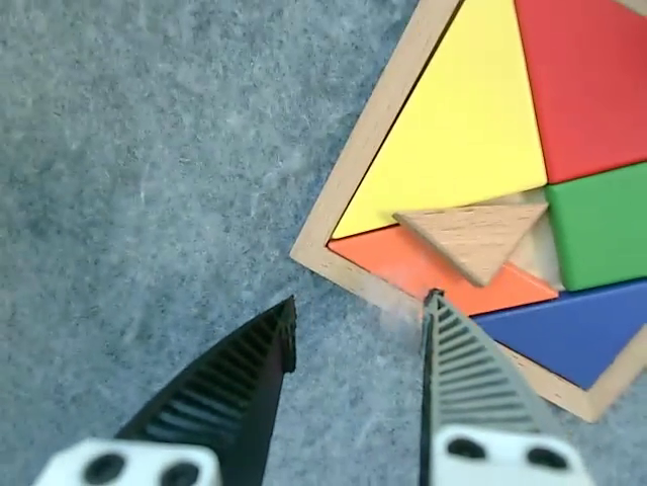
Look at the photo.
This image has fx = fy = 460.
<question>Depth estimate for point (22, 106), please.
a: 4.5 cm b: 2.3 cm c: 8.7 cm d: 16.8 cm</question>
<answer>d: 16.8 cm</answer>
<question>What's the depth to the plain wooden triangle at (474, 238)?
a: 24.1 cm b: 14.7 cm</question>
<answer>b: 14.7 cm</answer>
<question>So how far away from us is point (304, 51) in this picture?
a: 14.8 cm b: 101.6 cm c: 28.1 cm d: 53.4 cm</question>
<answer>a: 14.8 cm</answer>
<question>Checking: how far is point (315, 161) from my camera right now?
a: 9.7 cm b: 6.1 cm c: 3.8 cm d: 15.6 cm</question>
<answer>d: 15.6 cm</answer>
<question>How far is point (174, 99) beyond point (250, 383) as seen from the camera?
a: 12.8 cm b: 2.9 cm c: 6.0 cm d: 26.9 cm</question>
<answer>c: 6.0 cm</answer>
